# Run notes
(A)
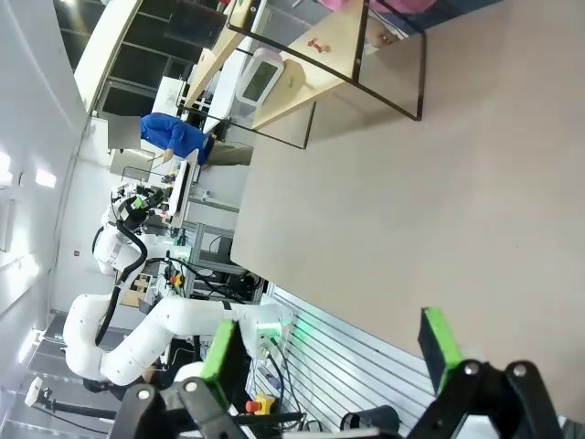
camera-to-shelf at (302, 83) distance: 0.588 m.
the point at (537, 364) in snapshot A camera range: 0.283 m.
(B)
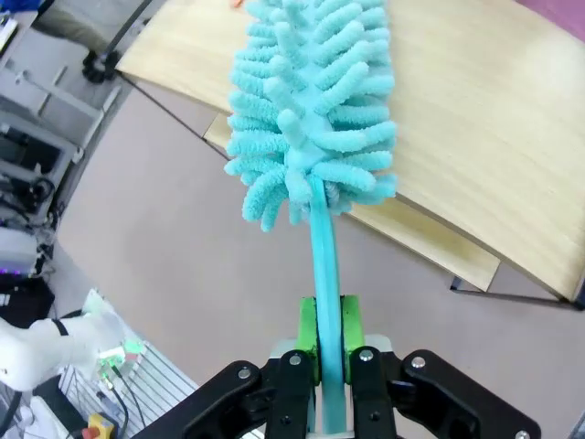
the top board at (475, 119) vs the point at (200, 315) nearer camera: The top board at (475, 119).
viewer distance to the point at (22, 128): 1.308 m.
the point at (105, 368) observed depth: 0.665 m.
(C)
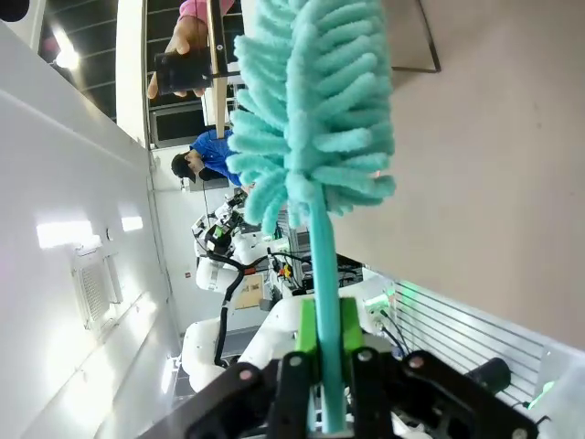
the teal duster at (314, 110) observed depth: 0.119 m.
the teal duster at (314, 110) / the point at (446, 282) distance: 0.519 m.
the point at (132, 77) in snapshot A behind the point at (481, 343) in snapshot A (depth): 5.280 m.
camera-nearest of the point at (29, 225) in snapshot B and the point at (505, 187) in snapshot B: The point at (505, 187) in snapshot B.
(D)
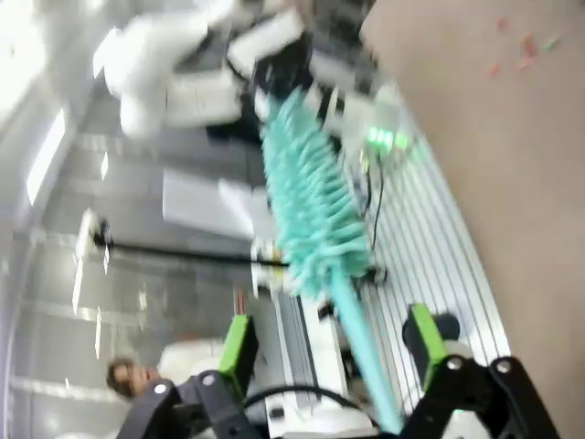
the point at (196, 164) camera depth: 3.622 m.
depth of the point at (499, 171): 0.411 m.
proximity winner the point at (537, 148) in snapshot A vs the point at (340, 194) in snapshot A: The point at (537, 148) in snapshot A.
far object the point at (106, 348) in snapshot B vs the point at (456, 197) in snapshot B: The point at (106, 348) in snapshot B.
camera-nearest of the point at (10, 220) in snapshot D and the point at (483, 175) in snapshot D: The point at (483, 175) in snapshot D.
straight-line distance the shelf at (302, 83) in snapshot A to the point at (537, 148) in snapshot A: 0.424 m.
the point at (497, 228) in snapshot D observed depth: 0.410 m.
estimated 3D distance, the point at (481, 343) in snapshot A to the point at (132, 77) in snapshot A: 6.958 m.
